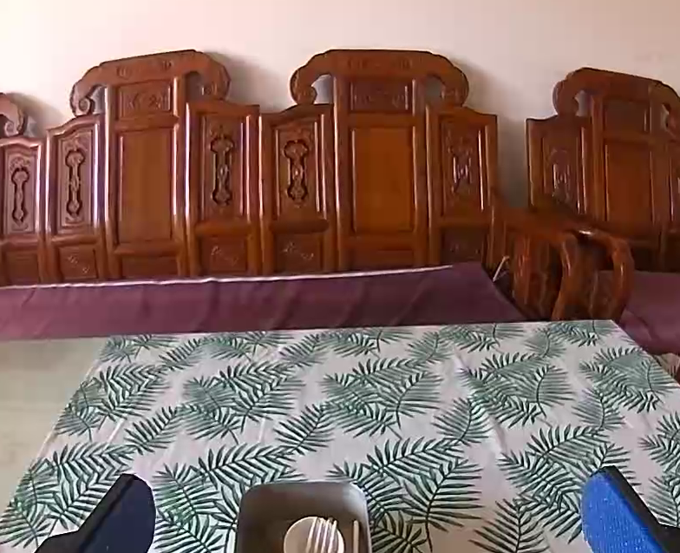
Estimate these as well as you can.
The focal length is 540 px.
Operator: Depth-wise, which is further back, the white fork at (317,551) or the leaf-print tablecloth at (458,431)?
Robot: the leaf-print tablecloth
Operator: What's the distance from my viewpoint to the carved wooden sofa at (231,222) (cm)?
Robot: roughly 153.7 cm
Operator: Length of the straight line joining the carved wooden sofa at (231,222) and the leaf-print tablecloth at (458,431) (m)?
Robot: roughly 1.062 m
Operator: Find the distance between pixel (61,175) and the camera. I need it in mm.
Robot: roughly 1516 mm
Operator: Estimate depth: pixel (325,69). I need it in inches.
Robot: roughly 58.2 in
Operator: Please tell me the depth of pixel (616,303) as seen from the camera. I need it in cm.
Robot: roughly 103.1 cm
